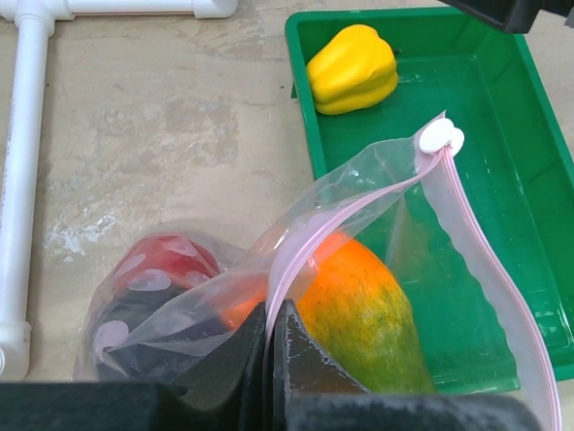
to bring the food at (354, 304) to the yellow pepper, closer to camera or farther from camera?

Farther.

is the yellow pepper less than 12cm across
Return a boolean.

True

To land on the yellow pepper, should the food move up or down on screen?

Up.

